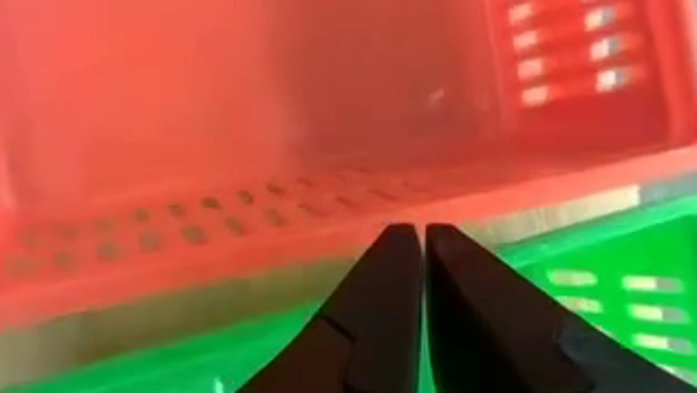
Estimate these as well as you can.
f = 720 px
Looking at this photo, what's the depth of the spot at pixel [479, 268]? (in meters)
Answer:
Approx. 0.089 m.
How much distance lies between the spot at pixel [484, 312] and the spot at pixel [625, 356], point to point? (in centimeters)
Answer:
Approx. 1.5 cm.
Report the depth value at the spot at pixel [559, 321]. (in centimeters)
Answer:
Approx. 7.6 cm.
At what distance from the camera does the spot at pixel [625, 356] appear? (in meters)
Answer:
Approx. 0.069 m.
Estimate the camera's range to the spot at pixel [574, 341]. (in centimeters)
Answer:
Approx. 7.2 cm.
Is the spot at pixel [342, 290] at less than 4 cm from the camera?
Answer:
No.
